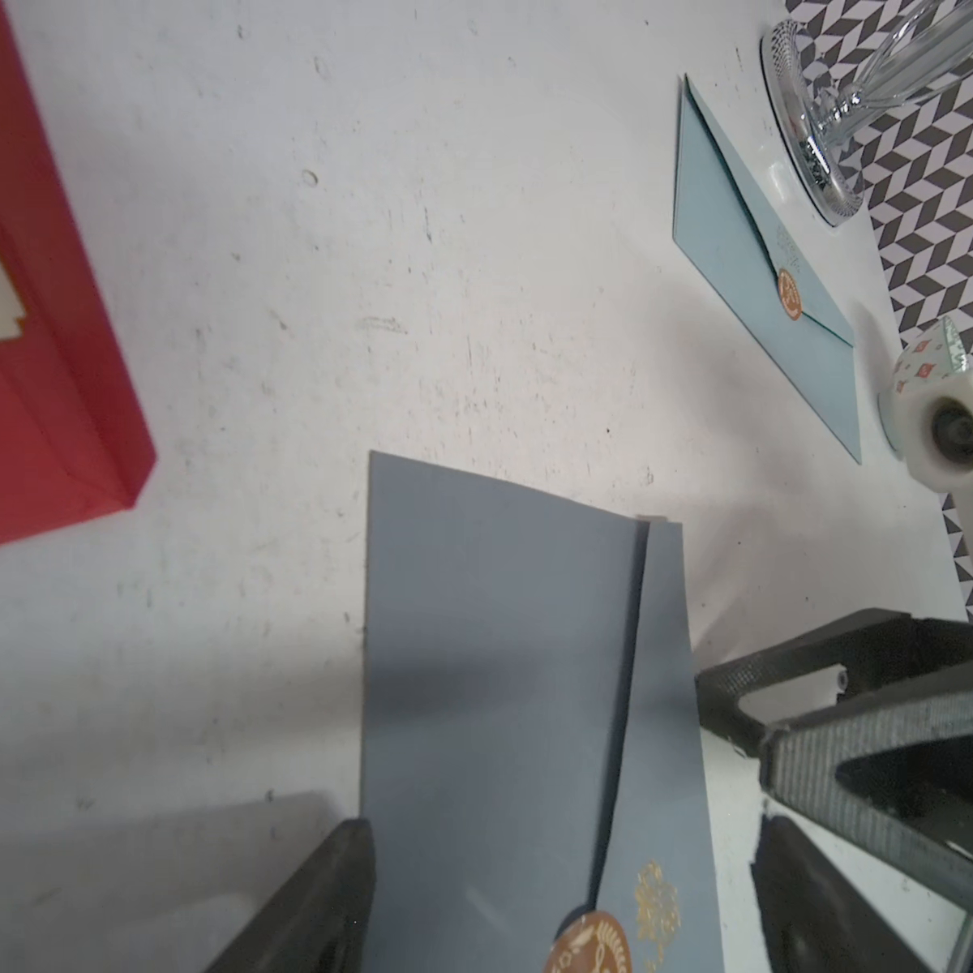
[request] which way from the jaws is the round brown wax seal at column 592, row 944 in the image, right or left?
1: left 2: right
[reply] 2
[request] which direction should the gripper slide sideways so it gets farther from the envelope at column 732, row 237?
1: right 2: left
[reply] 2
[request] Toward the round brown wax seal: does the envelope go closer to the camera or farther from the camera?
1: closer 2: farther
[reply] 1
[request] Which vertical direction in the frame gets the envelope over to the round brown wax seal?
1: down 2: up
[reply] 1
